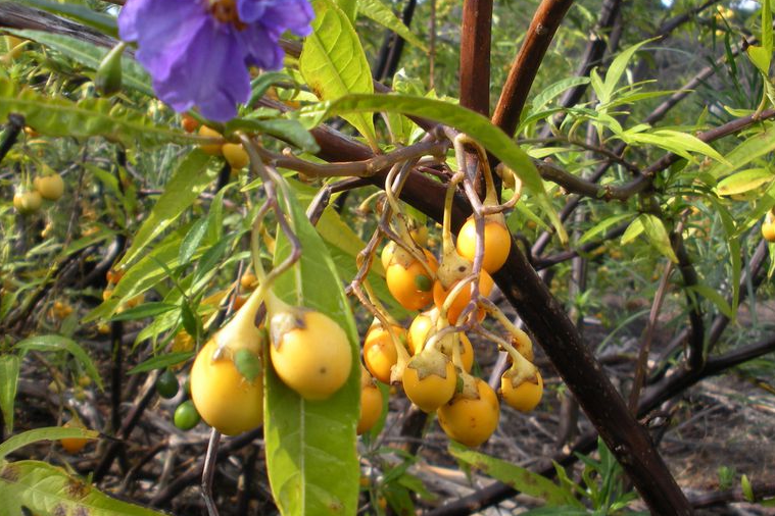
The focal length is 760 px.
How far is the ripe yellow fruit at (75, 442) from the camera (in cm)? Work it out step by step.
Edges: (72, 421), (72, 454)
Actual size ≈ 2.7 cm
Apparent size = 454 − 421 = 33 px
Depth = focal length × actual size ÷ apparent size = 760 × 2.7 ÷ 33 = 62.2 cm
